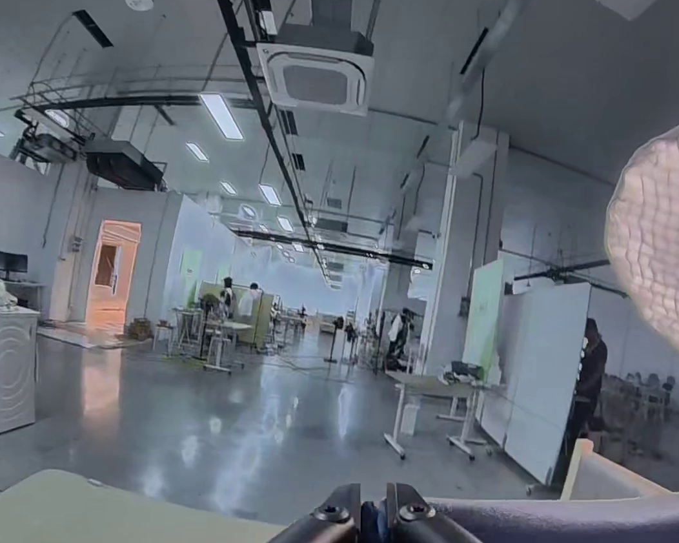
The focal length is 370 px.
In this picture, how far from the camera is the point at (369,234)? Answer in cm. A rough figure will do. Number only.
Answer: 805
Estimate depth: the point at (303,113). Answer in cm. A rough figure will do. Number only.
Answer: 721
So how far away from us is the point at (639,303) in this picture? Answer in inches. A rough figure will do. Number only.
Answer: 42
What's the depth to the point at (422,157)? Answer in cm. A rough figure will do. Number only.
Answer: 724
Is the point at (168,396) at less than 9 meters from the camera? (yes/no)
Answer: Yes
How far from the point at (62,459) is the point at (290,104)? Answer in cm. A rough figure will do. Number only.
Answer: 373
